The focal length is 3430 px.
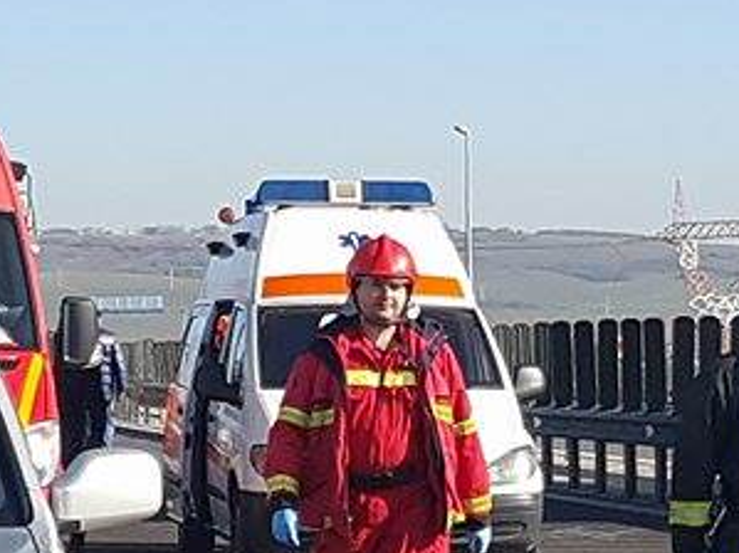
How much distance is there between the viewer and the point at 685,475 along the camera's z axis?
1045cm

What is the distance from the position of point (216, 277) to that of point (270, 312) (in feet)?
6.56

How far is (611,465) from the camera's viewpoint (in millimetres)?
46023

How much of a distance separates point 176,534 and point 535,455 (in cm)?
512

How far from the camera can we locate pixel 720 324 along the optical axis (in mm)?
29713

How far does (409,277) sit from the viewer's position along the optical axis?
11.7 meters

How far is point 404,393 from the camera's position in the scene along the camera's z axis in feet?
38.6

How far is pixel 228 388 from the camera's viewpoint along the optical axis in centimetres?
2211

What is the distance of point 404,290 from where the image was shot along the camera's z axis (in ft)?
38.6

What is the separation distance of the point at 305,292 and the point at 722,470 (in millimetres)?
12134

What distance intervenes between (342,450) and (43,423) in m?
5.74

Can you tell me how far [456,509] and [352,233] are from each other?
11.3m

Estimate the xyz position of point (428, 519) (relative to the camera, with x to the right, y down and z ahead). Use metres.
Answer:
(0.20, 0.83, 11.67)

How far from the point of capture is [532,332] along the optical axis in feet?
127

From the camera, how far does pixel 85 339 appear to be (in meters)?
15.3

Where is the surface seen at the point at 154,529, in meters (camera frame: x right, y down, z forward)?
(-1.69, 1.99, 27.00)

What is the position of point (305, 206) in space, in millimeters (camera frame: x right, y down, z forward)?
(-430, -471, 23127)

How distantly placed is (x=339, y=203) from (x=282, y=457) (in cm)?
1158
